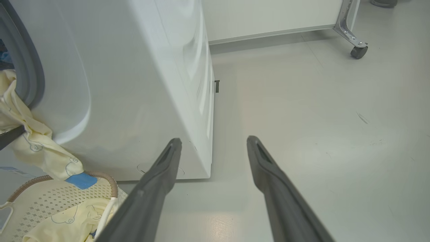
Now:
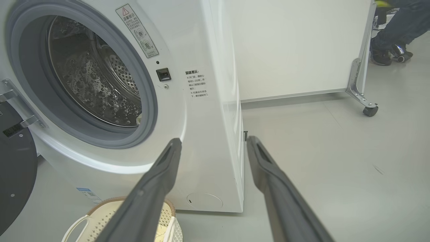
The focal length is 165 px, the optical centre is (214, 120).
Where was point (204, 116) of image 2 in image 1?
[103, 39]
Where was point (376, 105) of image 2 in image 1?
[366, 45]
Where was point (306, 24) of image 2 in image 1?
out of view
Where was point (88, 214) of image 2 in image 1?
[10, 201]
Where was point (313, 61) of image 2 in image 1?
out of view
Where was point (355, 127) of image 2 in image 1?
[341, 71]
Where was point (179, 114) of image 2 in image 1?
[64, 41]
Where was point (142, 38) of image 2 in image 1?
out of view
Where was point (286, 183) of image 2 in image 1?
on the gripper
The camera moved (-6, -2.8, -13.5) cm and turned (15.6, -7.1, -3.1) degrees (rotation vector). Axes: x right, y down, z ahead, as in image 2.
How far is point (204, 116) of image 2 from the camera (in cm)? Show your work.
Match in image 1: (103, 39)
Lens distortion: small
Without the rotation = (103, 39) rotated by (-15.6, 7.1, 3.1) degrees = (141, 88)
Disparity in x = 141 - 204 = -63 px
Pixels from centre = 141 - 214 = -73 px
Depth = (focal length × move right - pixels from centre × move ahead) / disparity = (165 × (-6) - (-73) × (-13.5)) / (-63) = (-990 - 985.5) / (-63) = -1975.5 / (-63) = 31.4 cm
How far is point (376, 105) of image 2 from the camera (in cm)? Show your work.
Match in image 1: (366, 45)
Lens distortion: too large to triangulate
Estimated depth ≈ 72.7 cm
